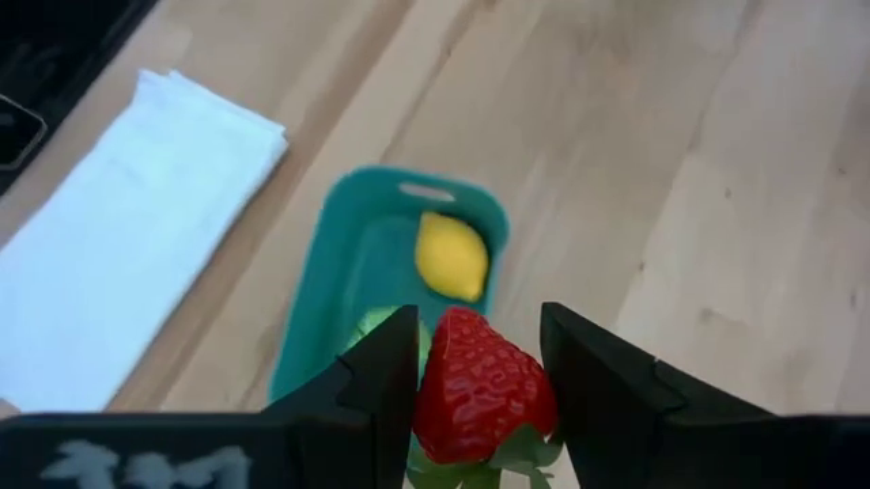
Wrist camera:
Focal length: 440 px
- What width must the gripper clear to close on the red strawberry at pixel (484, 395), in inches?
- 1.0 inches
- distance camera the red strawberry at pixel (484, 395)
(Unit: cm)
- The camera is 8.4 centimetres from the red strawberry at pixel (484, 395).
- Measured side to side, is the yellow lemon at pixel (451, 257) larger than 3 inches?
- No
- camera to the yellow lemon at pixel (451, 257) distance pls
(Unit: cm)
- I'd say 25.5 centimetres.
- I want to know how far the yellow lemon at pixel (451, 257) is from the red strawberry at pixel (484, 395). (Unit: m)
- About 0.173 metres.
